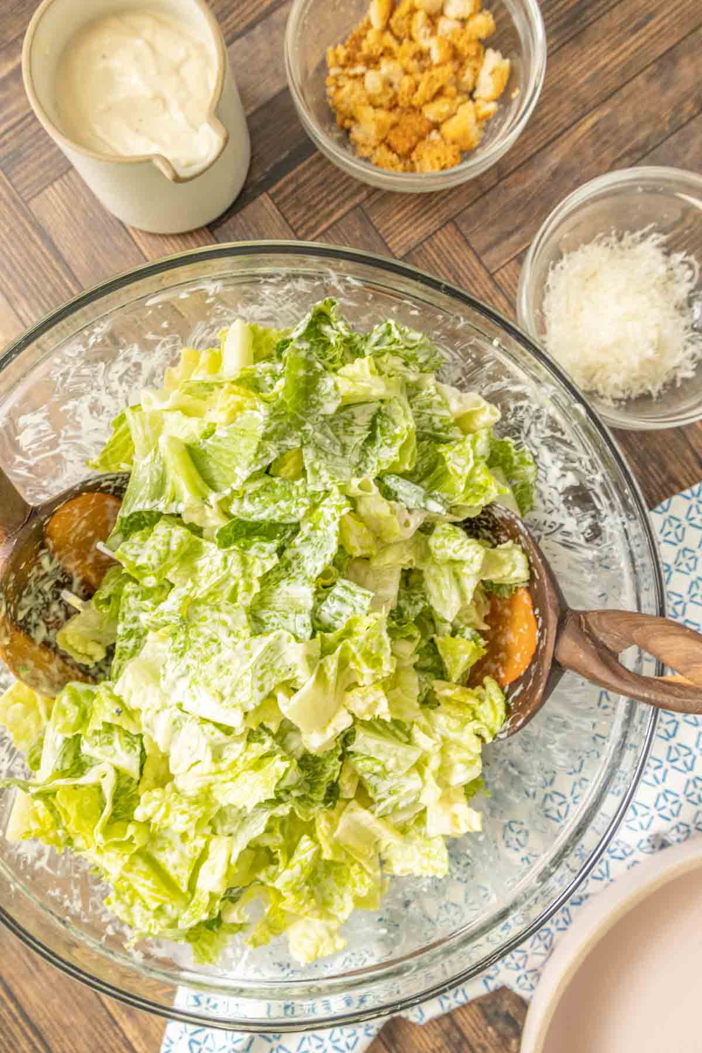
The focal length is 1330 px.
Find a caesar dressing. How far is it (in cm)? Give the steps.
Pixel: (140, 89)
Endpoints: (66, 44), (220, 141)
Size in the image = √((220 − 66)² + (141 − 44)²) = 182 px
True size ≈ 7.5 cm
Distance = focal length × true size ÷ size in the image = 1330 × 7.5 ÷ 182 = 54.8 cm
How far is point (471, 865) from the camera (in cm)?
56.1
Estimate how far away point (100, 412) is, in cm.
55.7
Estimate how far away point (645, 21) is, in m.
0.595
